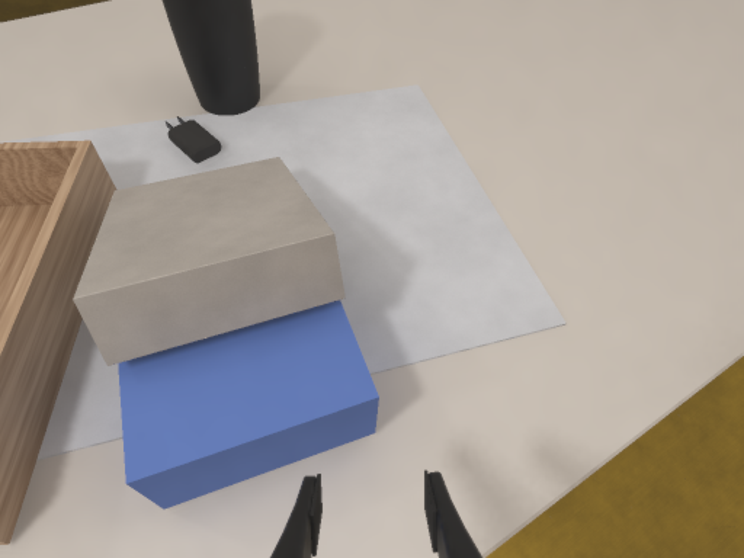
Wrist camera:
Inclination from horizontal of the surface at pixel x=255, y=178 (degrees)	24
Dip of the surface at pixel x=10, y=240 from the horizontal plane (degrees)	0
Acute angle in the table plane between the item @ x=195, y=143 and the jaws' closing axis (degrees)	48
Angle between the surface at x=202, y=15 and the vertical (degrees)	1
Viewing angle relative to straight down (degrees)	37
